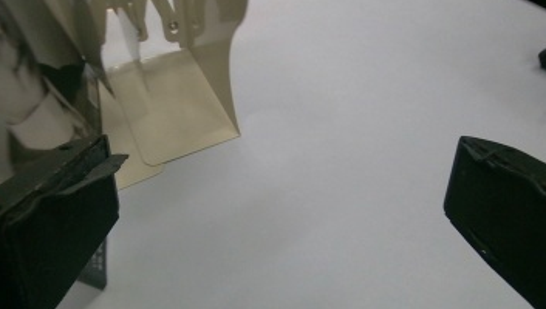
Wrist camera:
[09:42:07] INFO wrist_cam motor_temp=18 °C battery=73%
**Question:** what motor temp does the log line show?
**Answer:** 18 °c

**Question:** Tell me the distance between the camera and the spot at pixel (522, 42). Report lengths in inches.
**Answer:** 16.9 inches

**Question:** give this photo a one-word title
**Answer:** workspace

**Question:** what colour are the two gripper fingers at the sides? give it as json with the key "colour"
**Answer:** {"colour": "black"}

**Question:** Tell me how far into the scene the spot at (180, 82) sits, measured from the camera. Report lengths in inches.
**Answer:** 13.1 inches

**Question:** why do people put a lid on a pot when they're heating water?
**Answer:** it traps the heat so the water boils faster.

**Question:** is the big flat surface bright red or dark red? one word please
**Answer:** white

